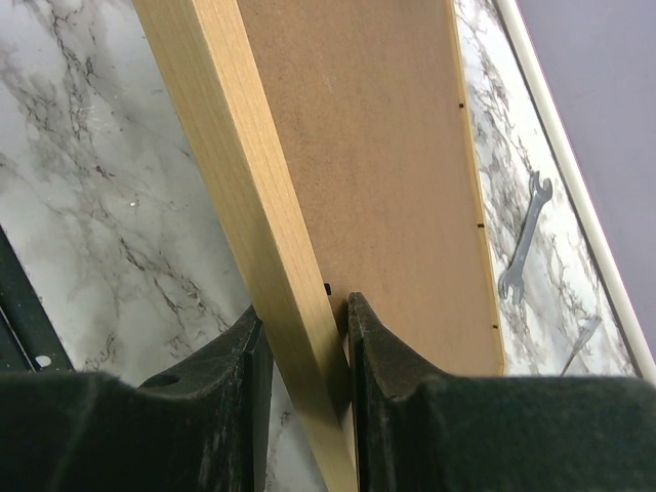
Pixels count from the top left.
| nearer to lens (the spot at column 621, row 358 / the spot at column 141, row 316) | spot at column 141, row 316 |
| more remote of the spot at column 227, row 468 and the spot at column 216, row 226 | spot at column 216, row 226 |
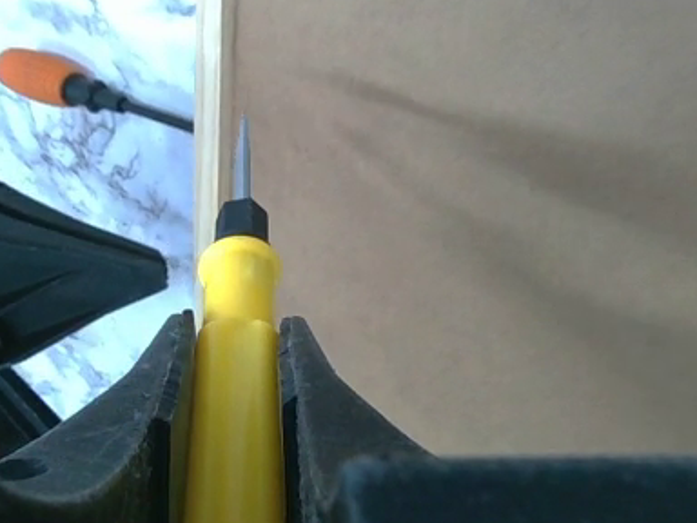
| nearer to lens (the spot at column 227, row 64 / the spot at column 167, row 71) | spot at column 227, row 64 |
